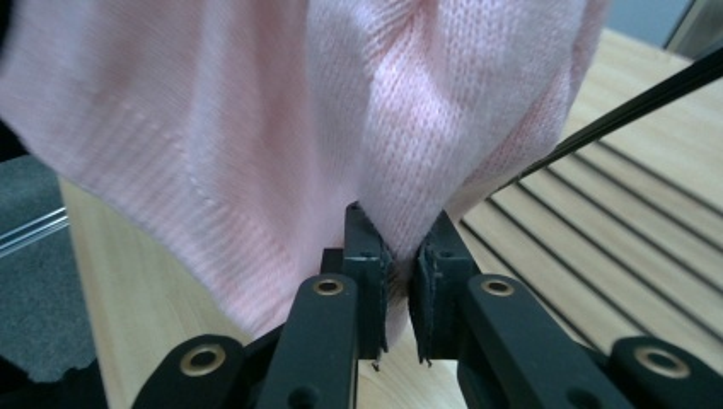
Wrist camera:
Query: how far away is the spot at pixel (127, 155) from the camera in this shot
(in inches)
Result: 5.7 inches
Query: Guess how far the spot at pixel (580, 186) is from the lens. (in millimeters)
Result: 297 millimeters
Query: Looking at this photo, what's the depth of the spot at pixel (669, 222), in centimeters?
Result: 27.1 centimeters
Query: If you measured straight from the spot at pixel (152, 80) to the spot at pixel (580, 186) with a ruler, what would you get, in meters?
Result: 0.303 meters
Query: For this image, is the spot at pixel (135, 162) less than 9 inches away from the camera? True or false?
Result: true
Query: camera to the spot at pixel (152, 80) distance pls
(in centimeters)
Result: 13.9 centimeters
